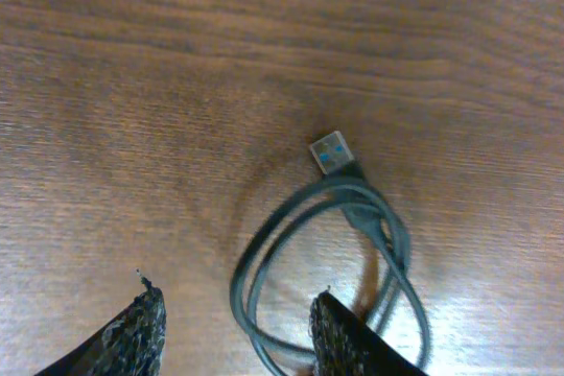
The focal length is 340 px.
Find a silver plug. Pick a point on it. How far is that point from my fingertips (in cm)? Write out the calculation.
Where the fingertips would meet: at (242, 308), depth ≈ 9.5 cm
Silver plug: at (331, 157), depth ≈ 13.7 cm
Forward = object depth - fingertip depth = 13.7 - 9.5 = 4.2 cm
Right of the fingertips ≈ 3.5 cm
Down from the fingertips ≈ -4.6 cm
Straight-line distance = √(forward² + right² + down²) = √(4.2² + 3.5² + (-4.6)²) = 7.1 cm
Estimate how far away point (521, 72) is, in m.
0.145
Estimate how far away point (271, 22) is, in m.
0.124
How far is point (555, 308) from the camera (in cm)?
17.7
